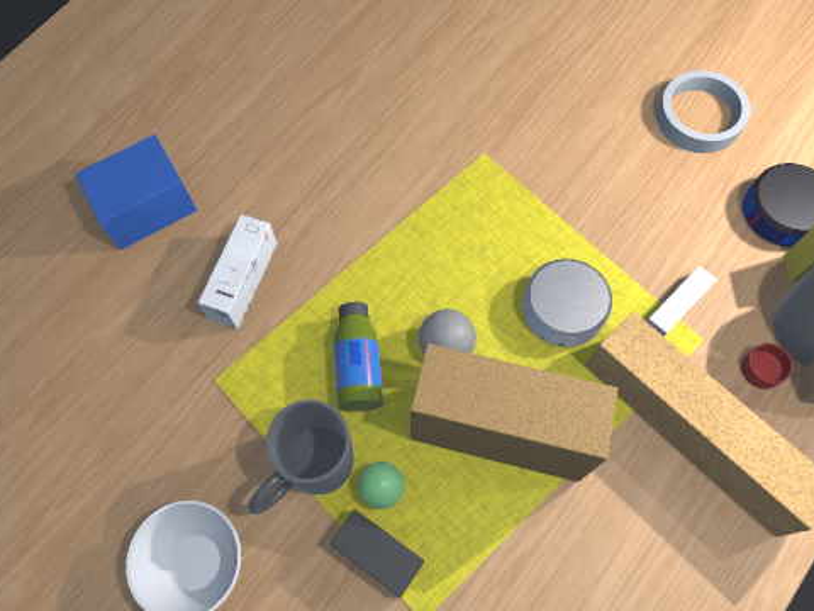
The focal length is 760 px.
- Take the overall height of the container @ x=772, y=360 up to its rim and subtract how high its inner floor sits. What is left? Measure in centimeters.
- around 1.8cm
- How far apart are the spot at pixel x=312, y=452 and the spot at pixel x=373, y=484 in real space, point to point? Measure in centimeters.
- around 8.1cm
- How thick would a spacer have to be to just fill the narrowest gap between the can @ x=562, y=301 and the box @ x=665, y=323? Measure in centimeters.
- around 3.8cm
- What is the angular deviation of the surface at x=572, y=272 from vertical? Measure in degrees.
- around 89°
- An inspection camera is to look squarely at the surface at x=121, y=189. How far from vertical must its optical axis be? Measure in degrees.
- around 0°
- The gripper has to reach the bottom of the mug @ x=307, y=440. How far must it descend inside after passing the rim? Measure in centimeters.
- around 8.4cm
